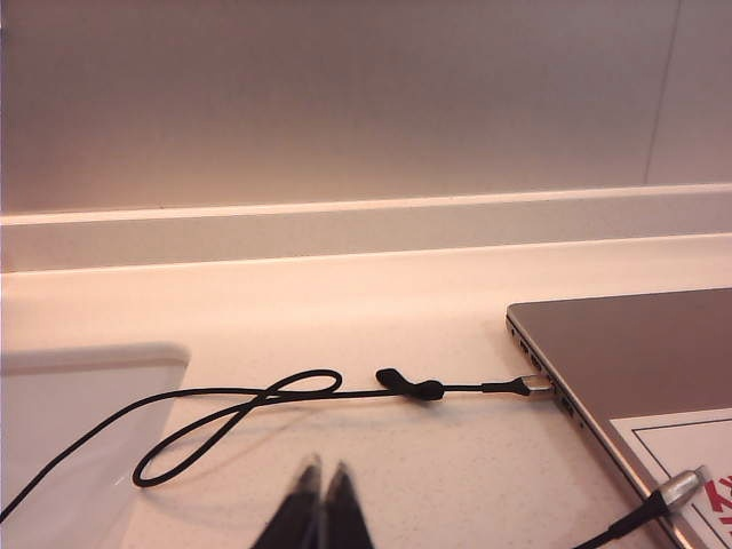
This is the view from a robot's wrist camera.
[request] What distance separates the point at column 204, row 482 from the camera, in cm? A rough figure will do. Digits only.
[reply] 26
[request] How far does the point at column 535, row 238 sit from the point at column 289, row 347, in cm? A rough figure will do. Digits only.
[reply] 30
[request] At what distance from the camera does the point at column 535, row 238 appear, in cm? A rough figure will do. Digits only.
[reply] 54
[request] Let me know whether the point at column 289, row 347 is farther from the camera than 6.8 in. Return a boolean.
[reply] True
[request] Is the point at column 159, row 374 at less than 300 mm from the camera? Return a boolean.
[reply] False
